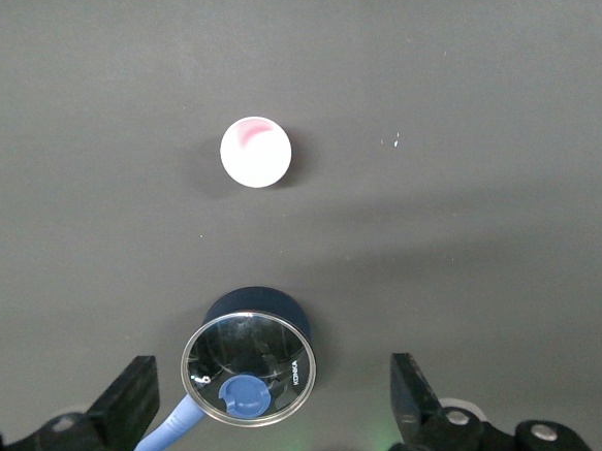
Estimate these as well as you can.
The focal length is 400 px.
For this image, determine the depth of the blue saucepan @ (248, 364). Report lengths in millimetres. Leave out the unit.
505

I want the one farther from the camera, pixel (178, 302) or pixel (76, 28).
pixel (178, 302)

How much distance separates the camera from pixel (91, 82) in millimetres? Leave out the unit.
483

pixel (118, 99) further than 800 mm from cam
no

